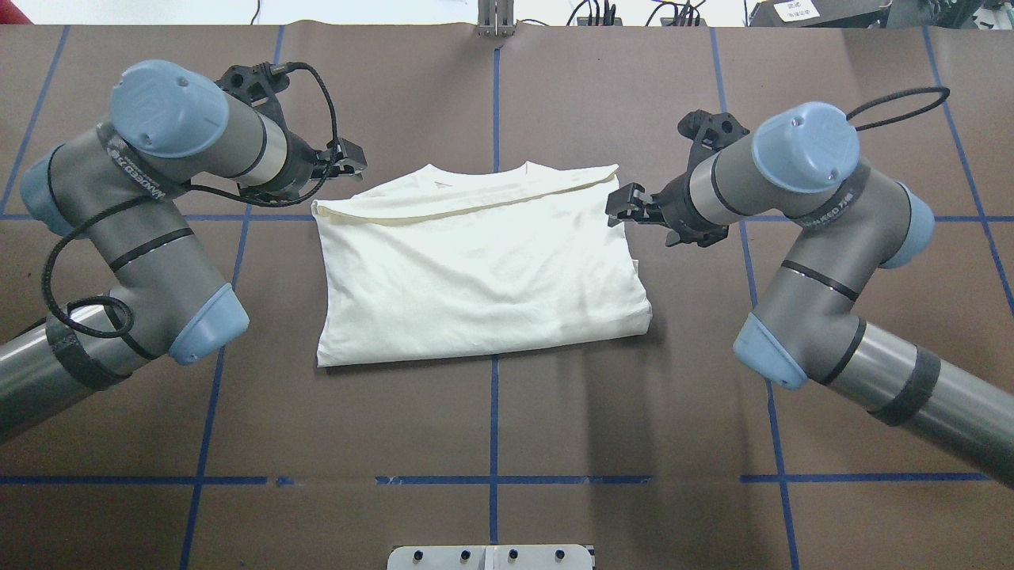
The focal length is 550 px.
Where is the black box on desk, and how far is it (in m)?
(765, 13), 1.118 m
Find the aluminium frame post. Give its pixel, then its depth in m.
(495, 17), 0.991 m
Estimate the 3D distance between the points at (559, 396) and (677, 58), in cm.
66.5
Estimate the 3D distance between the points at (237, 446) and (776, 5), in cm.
125.2
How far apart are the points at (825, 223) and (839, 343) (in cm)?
11.3
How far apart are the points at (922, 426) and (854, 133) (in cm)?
27.1
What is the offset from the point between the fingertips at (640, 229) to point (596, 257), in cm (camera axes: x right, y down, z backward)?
-4.9, 3.5, -7.3
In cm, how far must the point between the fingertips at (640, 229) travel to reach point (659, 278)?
12.0
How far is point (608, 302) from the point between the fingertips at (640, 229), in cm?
12.1
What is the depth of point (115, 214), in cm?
47.3
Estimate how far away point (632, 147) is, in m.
0.945
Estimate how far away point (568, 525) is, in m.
0.738
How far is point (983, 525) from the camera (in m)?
0.742
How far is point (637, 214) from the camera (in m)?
0.704
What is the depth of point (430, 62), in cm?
101.3
